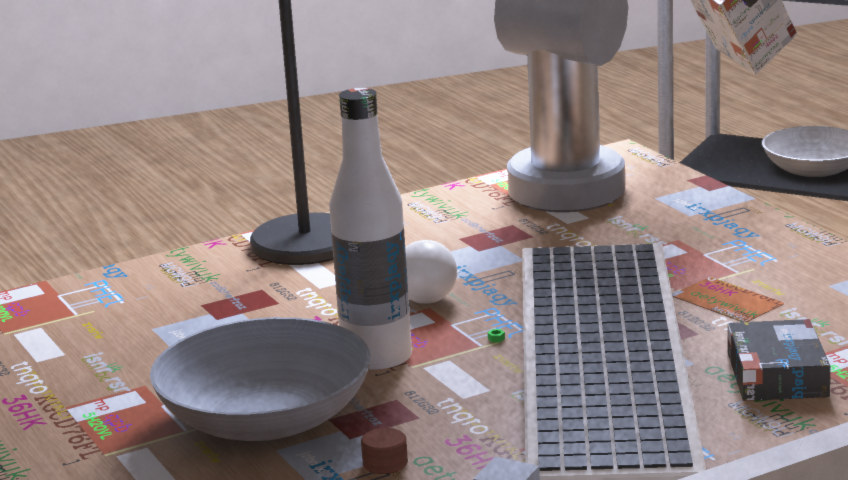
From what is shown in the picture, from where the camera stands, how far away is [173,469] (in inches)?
56.21

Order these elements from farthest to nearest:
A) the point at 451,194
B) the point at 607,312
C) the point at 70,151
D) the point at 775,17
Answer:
1. the point at 70,151
2. the point at 775,17
3. the point at 451,194
4. the point at 607,312

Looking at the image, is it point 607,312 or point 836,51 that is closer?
point 607,312

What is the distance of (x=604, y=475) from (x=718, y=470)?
0.368 m

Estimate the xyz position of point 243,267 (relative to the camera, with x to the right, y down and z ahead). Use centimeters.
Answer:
(-17.1, 2.6, 178.8)

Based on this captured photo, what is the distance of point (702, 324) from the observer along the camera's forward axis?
1613mm

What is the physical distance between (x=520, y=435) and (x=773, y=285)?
35.1cm

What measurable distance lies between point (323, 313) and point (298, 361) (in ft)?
0.442

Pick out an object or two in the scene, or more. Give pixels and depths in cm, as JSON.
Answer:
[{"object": "cylinder", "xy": [384, 450], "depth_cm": 139.4}, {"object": "bottle", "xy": [369, 238], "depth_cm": 152.3}]

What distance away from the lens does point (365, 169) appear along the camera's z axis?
1.514 m

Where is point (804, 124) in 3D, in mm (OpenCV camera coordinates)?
(880, -267, 4359)

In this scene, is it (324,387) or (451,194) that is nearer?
(324,387)

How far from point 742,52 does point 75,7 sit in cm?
267.5

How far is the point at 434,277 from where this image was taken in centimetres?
165.4

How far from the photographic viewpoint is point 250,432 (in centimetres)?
141.8

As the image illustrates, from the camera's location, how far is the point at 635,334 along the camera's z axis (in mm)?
1563

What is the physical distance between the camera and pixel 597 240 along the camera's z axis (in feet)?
5.908

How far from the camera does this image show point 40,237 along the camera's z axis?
156.17 inches
